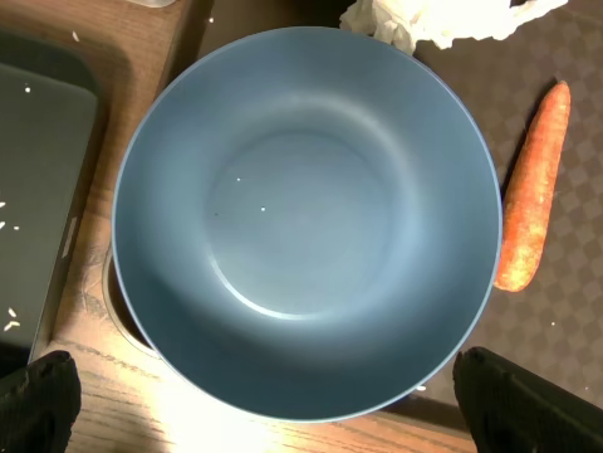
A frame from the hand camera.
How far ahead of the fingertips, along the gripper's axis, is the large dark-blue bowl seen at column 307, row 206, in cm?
16.1 cm ahead.
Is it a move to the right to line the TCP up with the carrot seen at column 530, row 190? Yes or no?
yes
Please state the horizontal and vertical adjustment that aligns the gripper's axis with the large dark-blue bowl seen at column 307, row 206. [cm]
You'd move 2.7 cm right and 2.8 cm down.
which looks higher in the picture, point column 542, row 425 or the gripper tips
The gripper tips are higher in the picture.
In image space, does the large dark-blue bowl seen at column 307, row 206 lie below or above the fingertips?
The large dark-blue bowl seen at column 307, row 206 appears above the fingertips in the photo.
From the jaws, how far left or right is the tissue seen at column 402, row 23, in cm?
About 8.0 cm right, I think.
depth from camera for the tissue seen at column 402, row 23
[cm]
About 23.4 cm.
